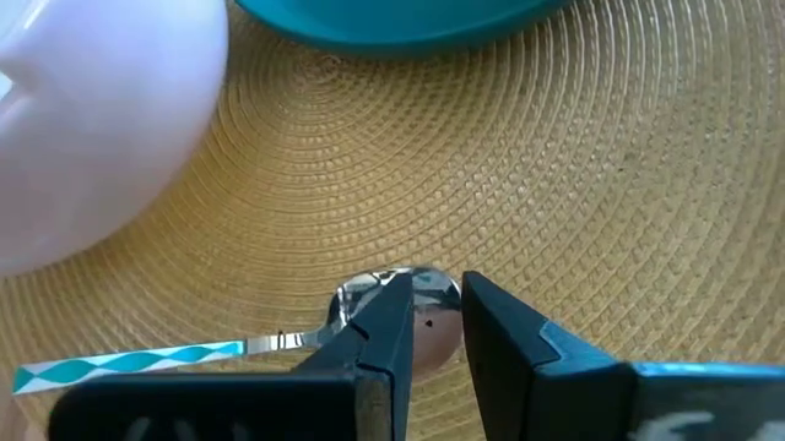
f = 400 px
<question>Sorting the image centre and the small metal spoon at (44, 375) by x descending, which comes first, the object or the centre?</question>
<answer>The centre.</answer>
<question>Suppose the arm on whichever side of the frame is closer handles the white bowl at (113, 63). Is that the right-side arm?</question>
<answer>No.</answer>
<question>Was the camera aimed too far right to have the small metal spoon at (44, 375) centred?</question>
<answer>Yes.</answer>
